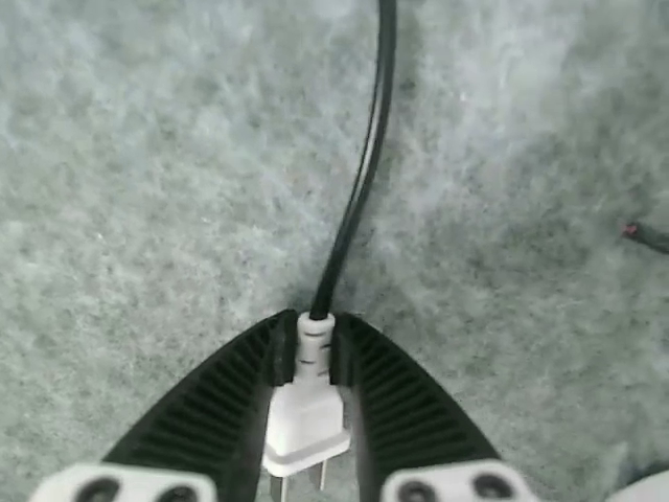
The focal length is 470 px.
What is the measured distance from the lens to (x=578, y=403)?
5.17 inches

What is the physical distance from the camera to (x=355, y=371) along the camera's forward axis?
0.103 metres

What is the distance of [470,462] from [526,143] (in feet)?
0.215

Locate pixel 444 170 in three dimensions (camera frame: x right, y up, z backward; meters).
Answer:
(0.022, 0.018, -0.104)

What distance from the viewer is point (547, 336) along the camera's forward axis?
4.83 inches

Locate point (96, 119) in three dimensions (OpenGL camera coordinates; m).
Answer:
(-0.052, 0.028, -0.099)

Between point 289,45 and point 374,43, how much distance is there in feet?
0.056

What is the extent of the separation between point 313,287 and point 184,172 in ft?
0.131

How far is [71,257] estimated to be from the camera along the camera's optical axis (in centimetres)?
11.2

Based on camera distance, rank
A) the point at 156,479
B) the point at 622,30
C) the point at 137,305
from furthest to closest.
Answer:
the point at 137,305 → the point at 622,30 → the point at 156,479

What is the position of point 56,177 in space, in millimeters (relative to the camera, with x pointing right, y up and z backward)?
(-64, 16, -104)

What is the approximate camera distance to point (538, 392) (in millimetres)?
130

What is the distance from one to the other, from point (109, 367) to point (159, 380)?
1.3 centimetres

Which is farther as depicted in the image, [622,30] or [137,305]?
[137,305]

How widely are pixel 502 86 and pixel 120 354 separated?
0.112 m

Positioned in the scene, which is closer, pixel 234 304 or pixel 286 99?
pixel 286 99

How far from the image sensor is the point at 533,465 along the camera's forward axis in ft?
0.462

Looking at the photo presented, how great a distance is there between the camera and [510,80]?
0.097m

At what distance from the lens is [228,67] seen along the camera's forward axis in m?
0.095

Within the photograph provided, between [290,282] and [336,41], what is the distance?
0.055 metres

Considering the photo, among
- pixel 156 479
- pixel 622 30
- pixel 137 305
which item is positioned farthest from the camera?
pixel 137 305

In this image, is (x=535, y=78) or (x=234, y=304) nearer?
(x=535, y=78)

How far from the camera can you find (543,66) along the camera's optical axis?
0.096m
